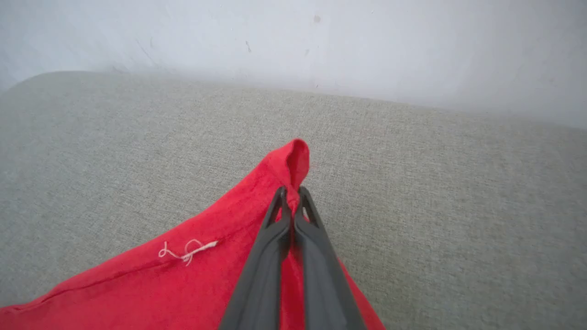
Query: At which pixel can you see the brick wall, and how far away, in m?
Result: Not in frame.
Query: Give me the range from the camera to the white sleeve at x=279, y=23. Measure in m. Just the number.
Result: White sleeve not visible.
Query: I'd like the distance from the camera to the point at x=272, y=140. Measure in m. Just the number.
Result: 0.239
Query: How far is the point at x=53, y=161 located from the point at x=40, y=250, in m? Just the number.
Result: 0.119
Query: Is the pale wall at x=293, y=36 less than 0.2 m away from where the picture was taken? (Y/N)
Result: N.
